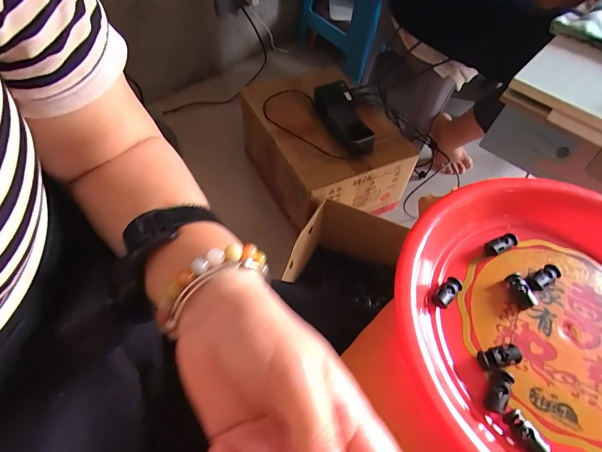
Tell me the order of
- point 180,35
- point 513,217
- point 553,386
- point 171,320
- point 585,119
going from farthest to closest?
point 180,35 > point 585,119 > point 513,217 > point 553,386 > point 171,320

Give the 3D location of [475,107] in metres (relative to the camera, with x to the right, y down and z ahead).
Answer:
(0.396, -0.270, 0.838)

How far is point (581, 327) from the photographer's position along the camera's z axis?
27.9cm

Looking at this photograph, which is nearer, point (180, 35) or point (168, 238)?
point (168, 238)

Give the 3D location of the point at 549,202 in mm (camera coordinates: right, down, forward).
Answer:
(220, -21, 326)

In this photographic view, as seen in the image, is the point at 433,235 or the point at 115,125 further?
the point at 433,235

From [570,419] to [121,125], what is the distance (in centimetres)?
37.1

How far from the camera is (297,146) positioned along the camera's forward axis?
2.579ft

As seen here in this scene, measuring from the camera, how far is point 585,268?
1.009ft

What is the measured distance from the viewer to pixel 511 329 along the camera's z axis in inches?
10.76

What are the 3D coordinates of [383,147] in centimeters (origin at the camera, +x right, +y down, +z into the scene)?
(18.3, -17.5, 81.7)

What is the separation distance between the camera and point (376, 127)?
834mm

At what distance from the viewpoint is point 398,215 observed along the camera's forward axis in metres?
0.957

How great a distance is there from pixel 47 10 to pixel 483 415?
13.33 inches

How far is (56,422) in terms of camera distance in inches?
9.40

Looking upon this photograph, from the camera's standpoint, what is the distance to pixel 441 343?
0.881 feet

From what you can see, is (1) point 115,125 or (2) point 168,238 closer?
(2) point 168,238

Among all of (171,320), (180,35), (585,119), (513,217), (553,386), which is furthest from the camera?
(180,35)

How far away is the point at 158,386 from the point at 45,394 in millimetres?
84

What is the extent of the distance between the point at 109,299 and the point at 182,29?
3.502 ft

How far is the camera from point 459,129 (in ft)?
3.059

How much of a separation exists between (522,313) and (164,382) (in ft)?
0.939

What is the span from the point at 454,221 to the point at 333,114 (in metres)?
0.600
